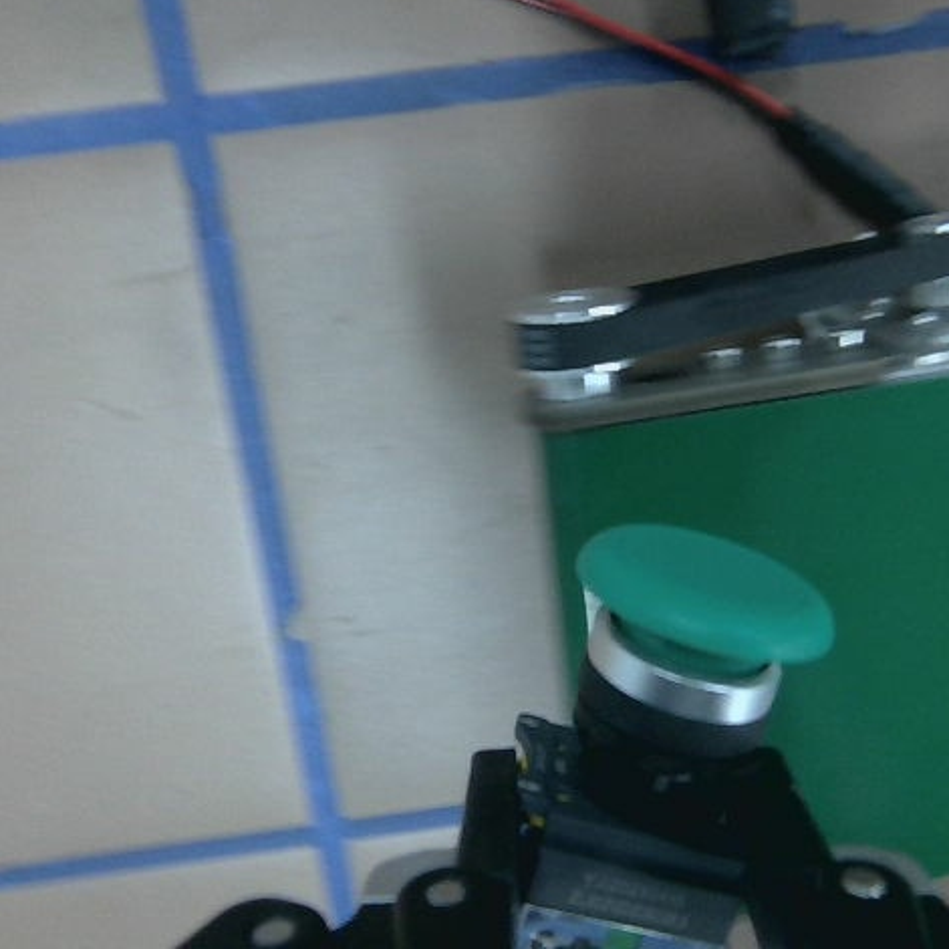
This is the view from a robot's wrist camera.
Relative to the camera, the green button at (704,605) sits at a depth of 0.145 m.
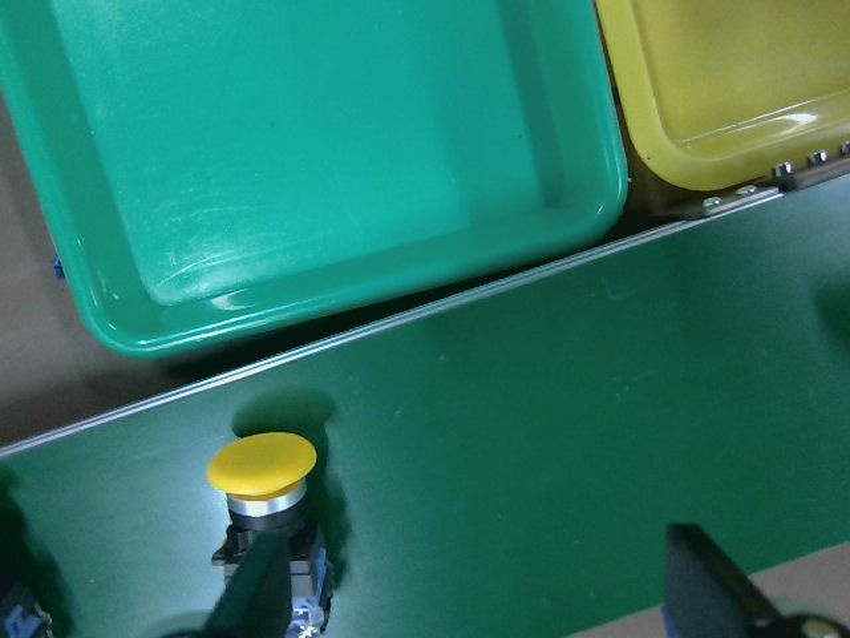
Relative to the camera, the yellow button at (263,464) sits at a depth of 0.225 m.
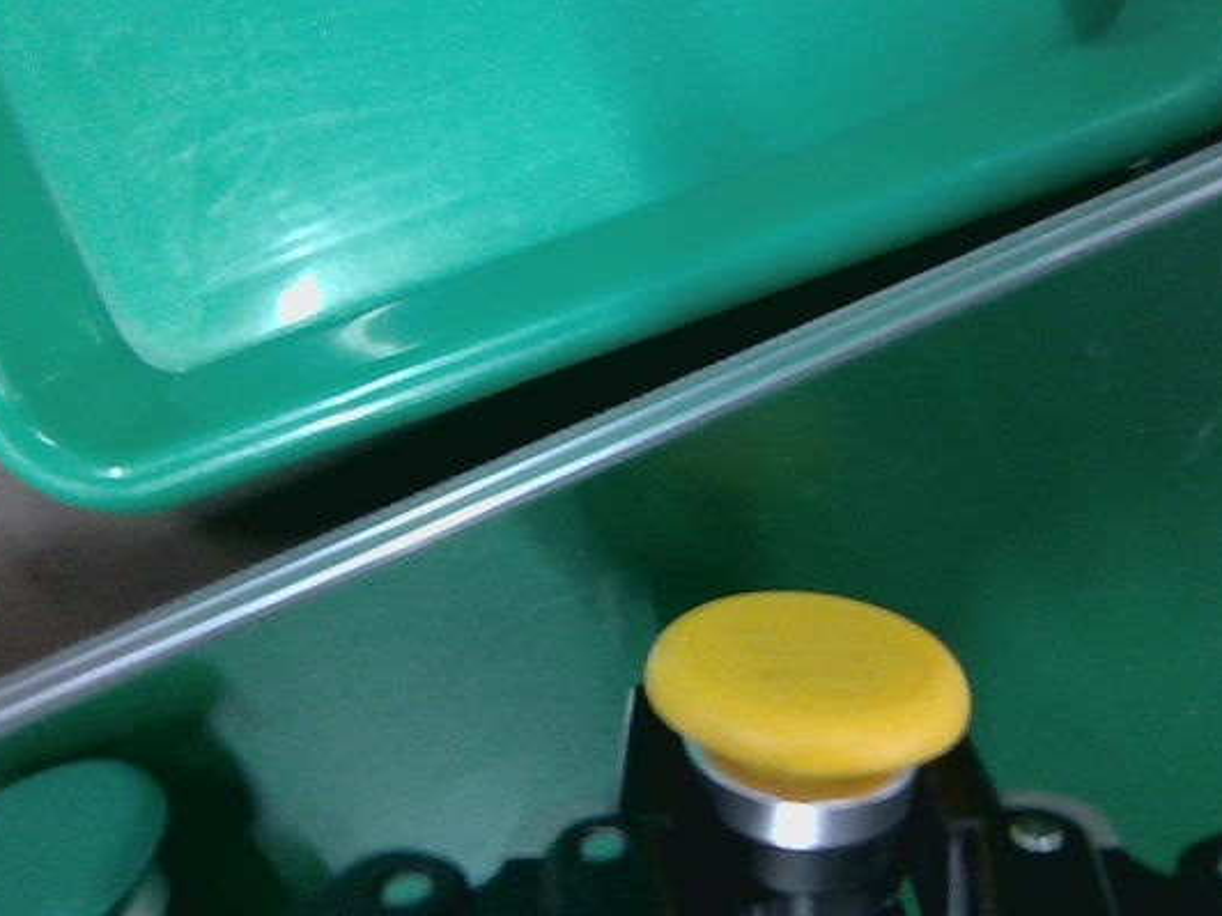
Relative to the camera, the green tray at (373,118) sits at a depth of 0.207 m.
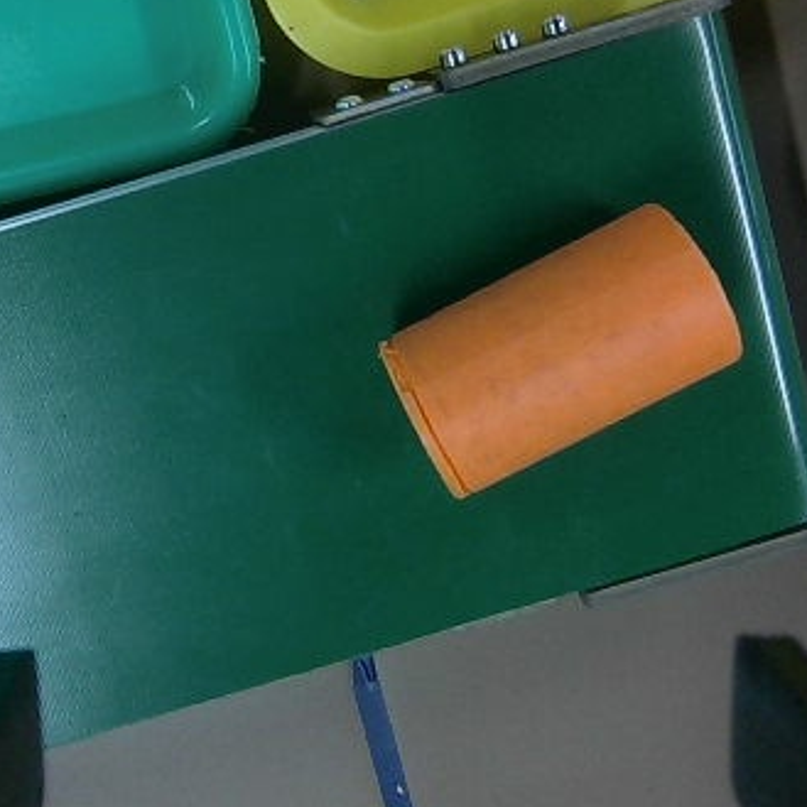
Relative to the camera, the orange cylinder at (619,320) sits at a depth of 0.289 m.
